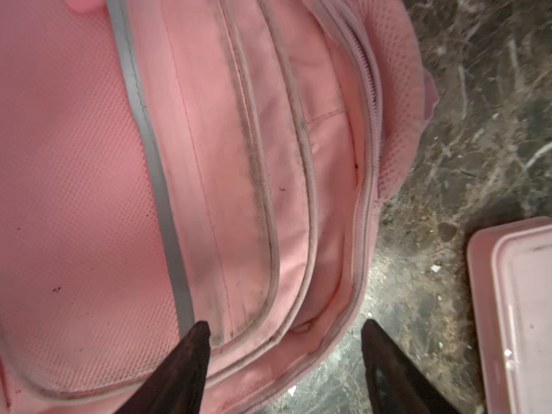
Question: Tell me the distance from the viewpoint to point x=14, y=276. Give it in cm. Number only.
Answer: 11.9

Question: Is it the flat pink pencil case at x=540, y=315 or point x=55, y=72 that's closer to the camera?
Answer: point x=55, y=72

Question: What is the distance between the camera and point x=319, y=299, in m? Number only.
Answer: 0.145

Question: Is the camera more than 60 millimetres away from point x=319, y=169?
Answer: yes

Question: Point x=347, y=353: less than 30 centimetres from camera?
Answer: yes

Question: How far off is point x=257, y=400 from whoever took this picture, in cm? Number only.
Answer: 14.9

